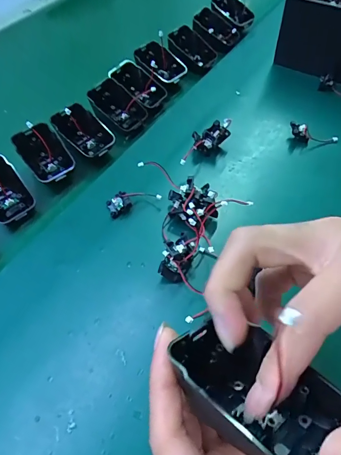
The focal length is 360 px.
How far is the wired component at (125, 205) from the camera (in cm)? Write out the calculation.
Edge pixels: (110, 216), (160, 195)
Actual span ≈ 5.4 cm
Span in the image = √((160 − 110)² + (216 − 195)²) = 54 px
Distance from the camera = focal length × actual span / span in the image = 360 × 5.4 / 54 = 36.0 cm
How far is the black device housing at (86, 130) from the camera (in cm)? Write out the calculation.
Edge pixels: (61, 110), (106, 153)
Actual span ≈ 7.1 cm
Span in the image = √((106 − 61)² + (153 − 110)²) = 62 px
Distance from the camera = focal length × actual span / span in the image = 360 × 7.1 / 62 = 41.2 cm
